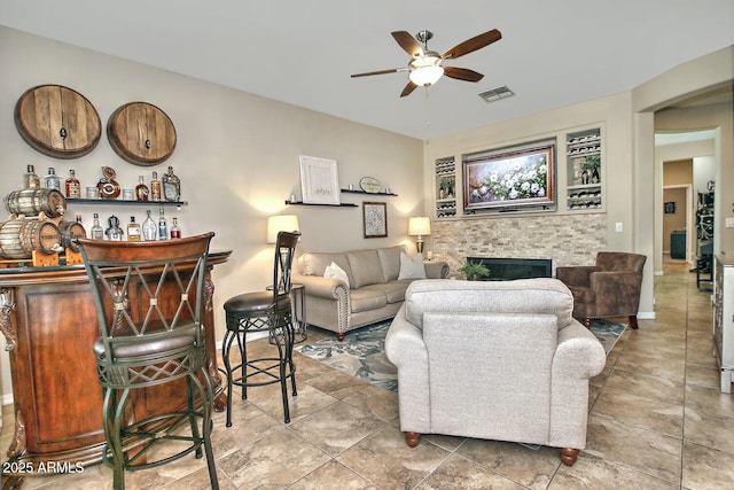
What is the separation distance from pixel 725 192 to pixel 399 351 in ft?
20.2

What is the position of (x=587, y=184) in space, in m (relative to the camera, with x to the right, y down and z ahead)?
(2.96, -0.82, 4.73)

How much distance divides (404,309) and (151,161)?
2.73 meters

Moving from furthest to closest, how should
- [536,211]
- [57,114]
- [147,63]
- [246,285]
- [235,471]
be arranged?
[536,211]
[246,285]
[147,63]
[57,114]
[235,471]

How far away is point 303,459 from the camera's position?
1808 millimetres

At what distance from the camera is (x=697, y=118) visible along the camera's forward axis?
513cm

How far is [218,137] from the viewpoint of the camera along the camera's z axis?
374 centimetres

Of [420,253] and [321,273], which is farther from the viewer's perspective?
[420,253]

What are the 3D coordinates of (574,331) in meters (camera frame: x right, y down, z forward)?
(0.99, 0.41, 1.68)

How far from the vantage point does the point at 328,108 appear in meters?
4.58

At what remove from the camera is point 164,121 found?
3307 mm

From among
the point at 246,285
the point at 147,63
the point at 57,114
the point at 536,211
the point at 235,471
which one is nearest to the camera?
the point at 235,471

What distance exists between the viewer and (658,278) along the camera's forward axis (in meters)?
7.18

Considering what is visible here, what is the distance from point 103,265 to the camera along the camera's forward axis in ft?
4.41

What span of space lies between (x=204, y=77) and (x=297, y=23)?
1.42 meters

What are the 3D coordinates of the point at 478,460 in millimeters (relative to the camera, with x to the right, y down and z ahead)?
(553, 1066, 1746)

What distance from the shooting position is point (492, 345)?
167 cm

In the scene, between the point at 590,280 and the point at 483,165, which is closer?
the point at 590,280

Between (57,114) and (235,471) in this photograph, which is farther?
(57,114)

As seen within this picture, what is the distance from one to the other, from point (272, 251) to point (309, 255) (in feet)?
1.44

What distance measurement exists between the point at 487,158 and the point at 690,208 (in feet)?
23.1

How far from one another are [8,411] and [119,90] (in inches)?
104

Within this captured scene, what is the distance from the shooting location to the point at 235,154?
153 inches
